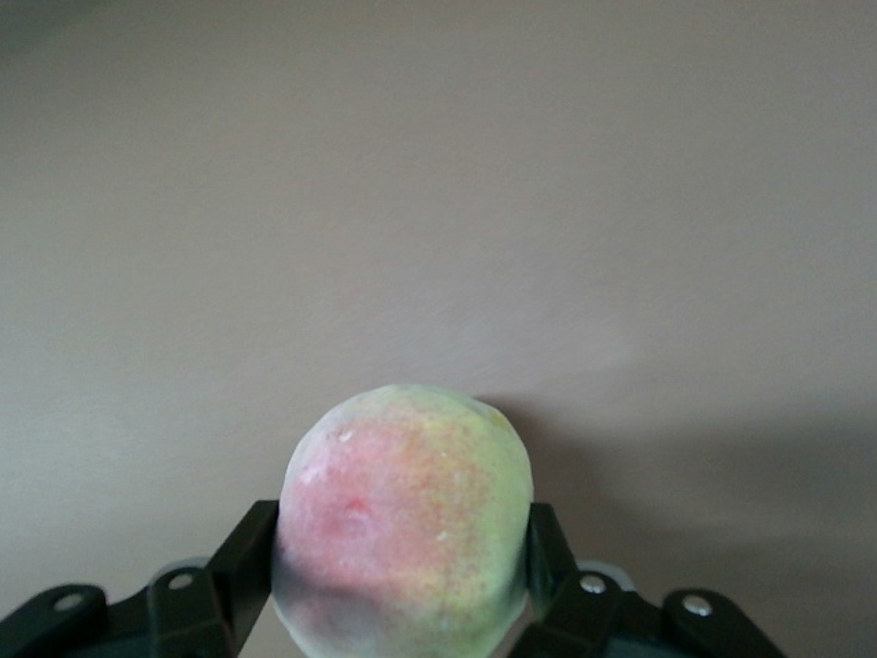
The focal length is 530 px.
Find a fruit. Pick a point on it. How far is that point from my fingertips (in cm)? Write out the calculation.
Where the fingertips would meet: pixel (407, 524), depth ≈ 16.4 cm
Fruit: pixel (406, 496), depth ≈ 12.5 cm
Forward = object depth - fingertip depth = 12.5 - 16.4 = -3.9 cm
Right of the fingertips ≈ 0.2 cm
Down from the fingertips ≈ -2.1 cm
Distance = sqrt(forward^2 + right^2 + down^2) = sqrt((-3.9)^2 + 0.2^2 + (-2.1)^2) = 4.4 cm
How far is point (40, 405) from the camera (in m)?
0.28
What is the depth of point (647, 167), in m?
0.20
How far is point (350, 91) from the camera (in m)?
0.24
